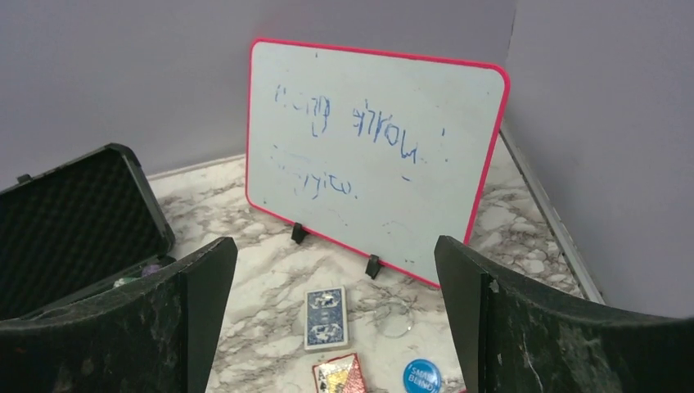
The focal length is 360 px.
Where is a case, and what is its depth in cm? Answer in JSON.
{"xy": [85, 229], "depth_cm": 62.3}
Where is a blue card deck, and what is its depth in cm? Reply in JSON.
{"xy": [326, 304], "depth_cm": 54.5}
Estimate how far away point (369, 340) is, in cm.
52.0
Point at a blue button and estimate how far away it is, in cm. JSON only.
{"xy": [422, 376], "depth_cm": 47.6}
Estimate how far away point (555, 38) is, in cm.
50.0
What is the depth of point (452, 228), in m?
0.469
